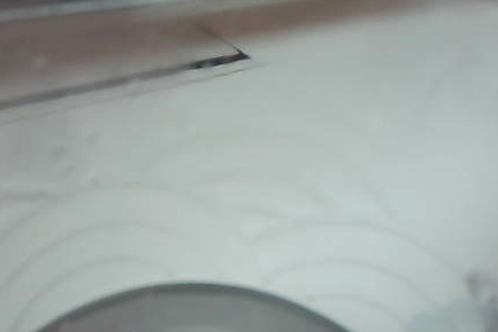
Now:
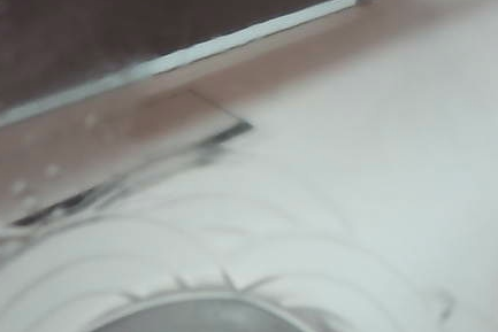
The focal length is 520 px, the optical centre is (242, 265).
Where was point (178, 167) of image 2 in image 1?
[183, 78]
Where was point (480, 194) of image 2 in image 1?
[450, 137]
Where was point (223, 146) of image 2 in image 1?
[222, 70]
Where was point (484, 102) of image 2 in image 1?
[455, 73]
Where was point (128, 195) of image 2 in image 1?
[136, 93]
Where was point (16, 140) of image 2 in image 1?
[23, 33]
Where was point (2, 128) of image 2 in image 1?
[8, 21]
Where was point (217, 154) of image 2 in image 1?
[220, 74]
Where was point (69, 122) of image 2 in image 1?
[75, 26]
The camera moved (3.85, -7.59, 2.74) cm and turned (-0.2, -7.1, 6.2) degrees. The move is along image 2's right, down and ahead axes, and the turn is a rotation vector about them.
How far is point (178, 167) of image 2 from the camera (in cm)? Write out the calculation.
Match in image 1: (183, 78)
Lens distortion: small
Corrected for the turn = (183, 78) rotated by (0.2, 7.1, -6.2) degrees = (228, 82)
Shift in y = 82 − 167 = -85 px
Pixels from centre = 82 − 265 = -183 px
Depth = (focal length × move down − pixels from centre × move ahead) ÷ shift = (520 × (-7.59) − (-183) × 2.74) ÷ (-85) = (-3946.8 − (-501.42)) ÷ (-85) = -3445.38 ÷ (-85) = 40.5 cm
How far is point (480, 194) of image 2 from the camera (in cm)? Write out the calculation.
Match in image 1: (450, 137)
Lens distortion: small
Corrected for the turn = (450, 137) rotated by (0.2, 7.1, -6.2) degrees = (513, 101)
Shift in y = 101 − 194 = -93 px
Pixels from centre = 101 − 265 = -164 px
Depth = (focal length × move down − pixels from centre × move ahead) ÷ shift = (520 × (-7.59) − (-164) × 2.74) ÷ (-93) = (-3946.8 − (-449.36)) ÷ (-93) = -3497.44 ÷ (-93) = 37.6 cm
